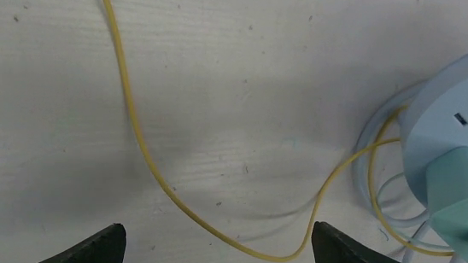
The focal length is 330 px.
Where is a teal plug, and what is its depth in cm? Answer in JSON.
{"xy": [465, 184], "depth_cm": 15.1}
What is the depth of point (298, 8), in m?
0.206
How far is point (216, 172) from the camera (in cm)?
21.3
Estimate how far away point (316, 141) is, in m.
0.243
